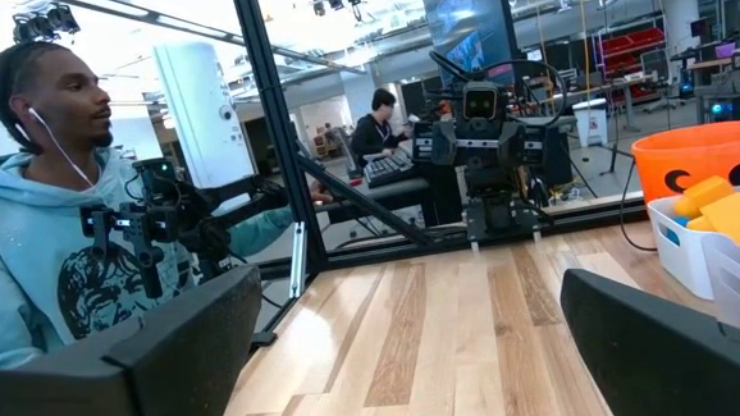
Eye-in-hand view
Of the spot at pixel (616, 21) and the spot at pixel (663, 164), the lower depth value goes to the spot at pixel (663, 164).
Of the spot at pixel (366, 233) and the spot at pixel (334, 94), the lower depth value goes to the spot at pixel (366, 233).
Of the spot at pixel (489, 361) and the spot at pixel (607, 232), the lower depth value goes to the spot at pixel (489, 361).
